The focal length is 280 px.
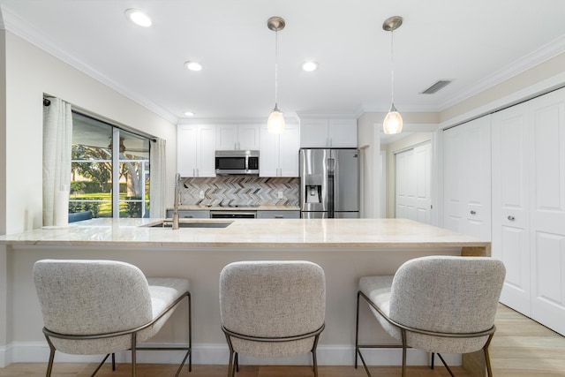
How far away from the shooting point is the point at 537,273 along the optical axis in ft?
8.14

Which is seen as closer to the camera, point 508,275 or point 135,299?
point 135,299

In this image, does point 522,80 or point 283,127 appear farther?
point 522,80

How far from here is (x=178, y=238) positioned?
1.59 meters

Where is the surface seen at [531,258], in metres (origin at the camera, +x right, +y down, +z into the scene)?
(2.26, 0.63, 2.52)

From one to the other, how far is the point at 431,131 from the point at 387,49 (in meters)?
2.12

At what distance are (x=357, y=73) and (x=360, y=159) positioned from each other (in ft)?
5.43

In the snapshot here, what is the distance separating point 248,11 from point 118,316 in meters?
1.89

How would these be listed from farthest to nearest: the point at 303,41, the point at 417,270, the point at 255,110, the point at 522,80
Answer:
the point at 255,110, the point at 522,80, the point at 303,41, the point at 417,270

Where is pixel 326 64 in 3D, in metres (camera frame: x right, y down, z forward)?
(0.40, -1.14, 2.56)

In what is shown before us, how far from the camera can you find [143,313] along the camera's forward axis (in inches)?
50.2

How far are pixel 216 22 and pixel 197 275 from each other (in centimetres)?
173

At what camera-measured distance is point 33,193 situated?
2.01m

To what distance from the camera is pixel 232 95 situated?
3.47 m

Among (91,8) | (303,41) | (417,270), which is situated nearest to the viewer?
(417,270)

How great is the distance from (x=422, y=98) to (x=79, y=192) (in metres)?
4.13

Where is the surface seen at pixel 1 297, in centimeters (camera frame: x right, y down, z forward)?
(-181, 70, 179)

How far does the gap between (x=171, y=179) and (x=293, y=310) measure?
151 inches

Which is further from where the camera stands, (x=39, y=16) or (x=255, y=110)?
(x=255, y=110)

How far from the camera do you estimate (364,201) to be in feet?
13.3

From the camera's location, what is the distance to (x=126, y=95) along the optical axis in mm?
3211

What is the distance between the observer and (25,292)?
6.03 feet

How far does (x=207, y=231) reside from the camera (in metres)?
1.86
